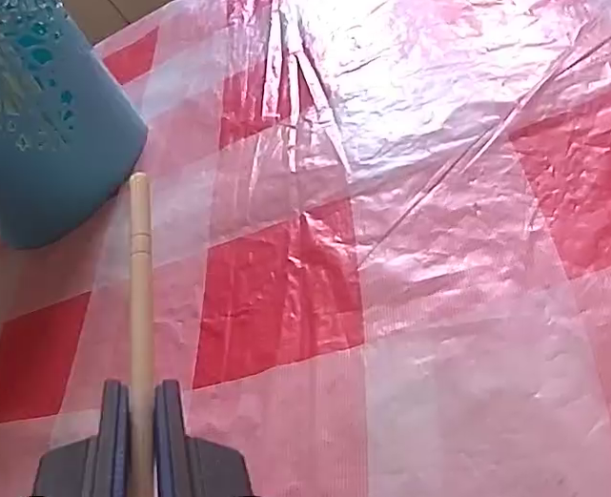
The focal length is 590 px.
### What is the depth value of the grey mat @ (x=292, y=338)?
can't see any grey mat

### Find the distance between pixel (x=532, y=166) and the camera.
15.8 centimetres

